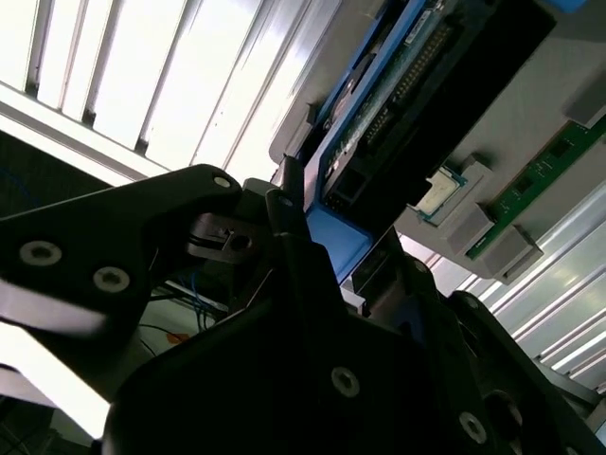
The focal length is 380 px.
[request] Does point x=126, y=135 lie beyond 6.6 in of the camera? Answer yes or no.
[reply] yes
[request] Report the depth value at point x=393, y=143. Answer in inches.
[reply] Depth: 3.9 in.
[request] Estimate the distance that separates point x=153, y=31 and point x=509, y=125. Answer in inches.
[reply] Estimated: 9.1 in.
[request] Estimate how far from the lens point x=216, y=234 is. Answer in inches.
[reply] I'd estimate 4.0 in.
